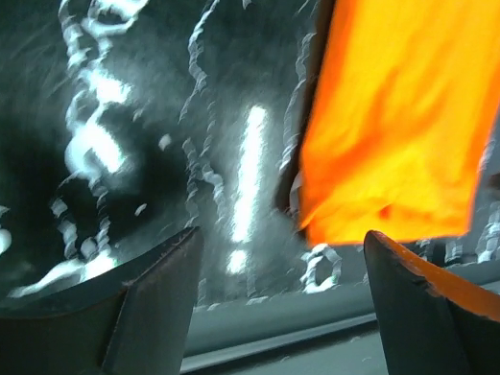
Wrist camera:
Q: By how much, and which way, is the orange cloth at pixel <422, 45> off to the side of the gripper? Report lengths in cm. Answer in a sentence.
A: Taken left-right from the claw, the orange cloth at pixel <422, 45> is located 7.8 cm to the right.
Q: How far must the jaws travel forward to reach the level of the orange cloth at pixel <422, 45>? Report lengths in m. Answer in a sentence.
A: Counting only the direction the gripper points, the orange cloth at pixel <422, 45> is ahead of the jaw tips by 0.122 m.
